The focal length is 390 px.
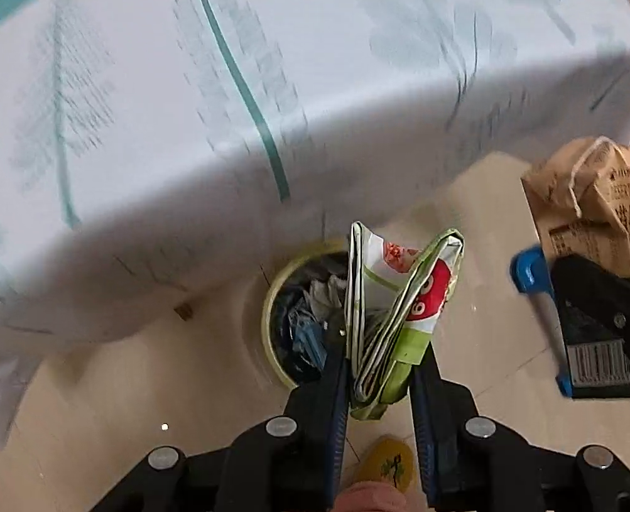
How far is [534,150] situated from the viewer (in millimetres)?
344

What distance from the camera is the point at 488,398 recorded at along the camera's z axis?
75.4cm

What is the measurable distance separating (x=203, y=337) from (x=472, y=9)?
29.21 inches

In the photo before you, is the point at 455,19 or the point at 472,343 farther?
the point at 472,343

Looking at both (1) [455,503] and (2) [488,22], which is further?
(2) [488,22]

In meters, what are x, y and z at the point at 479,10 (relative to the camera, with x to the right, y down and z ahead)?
(0.083, -0.133, 0.164)

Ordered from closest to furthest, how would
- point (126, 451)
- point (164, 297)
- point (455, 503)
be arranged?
point (455, 503) < point (164, 297) < point (126, 451)

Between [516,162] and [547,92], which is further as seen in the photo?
[516,162]

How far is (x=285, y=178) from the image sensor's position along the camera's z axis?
0.165 meters

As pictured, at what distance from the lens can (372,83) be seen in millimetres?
150

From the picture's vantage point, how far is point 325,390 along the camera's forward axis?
9.3cm

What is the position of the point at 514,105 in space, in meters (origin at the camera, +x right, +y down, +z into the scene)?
(0.110, -0.086, 0.186)

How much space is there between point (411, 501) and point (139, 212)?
0.818 m

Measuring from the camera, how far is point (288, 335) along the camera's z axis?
685 millimetres

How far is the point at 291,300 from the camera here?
0.666m

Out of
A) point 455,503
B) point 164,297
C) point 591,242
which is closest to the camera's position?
point 455,503

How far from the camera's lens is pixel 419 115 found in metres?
0.162

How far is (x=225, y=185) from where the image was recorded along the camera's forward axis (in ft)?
0.496

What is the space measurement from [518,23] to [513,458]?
8.35 inches

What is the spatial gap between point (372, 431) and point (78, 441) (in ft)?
2.239

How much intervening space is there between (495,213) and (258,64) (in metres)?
0.825

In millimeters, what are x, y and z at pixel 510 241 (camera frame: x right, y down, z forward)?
(459, -35, 828)
